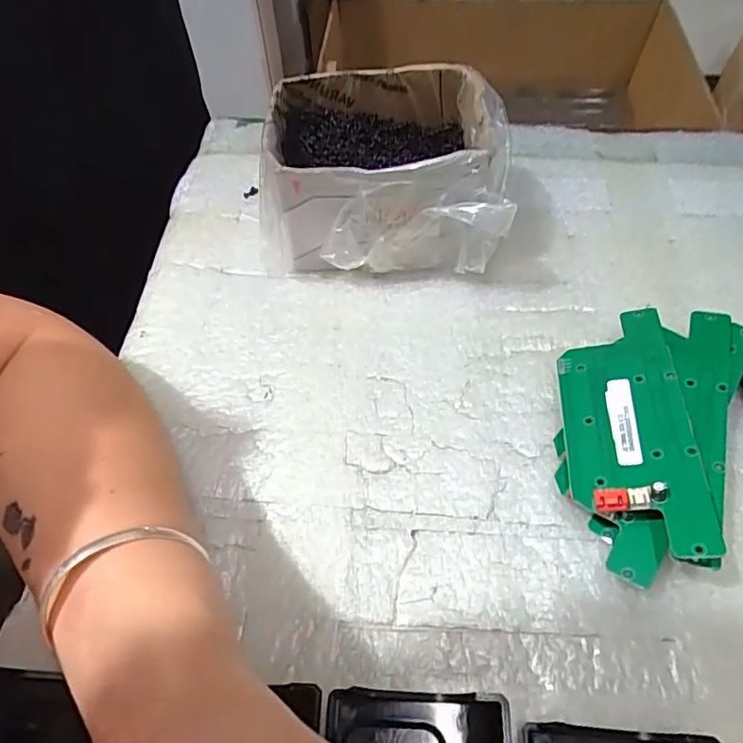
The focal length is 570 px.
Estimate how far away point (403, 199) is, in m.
0.312
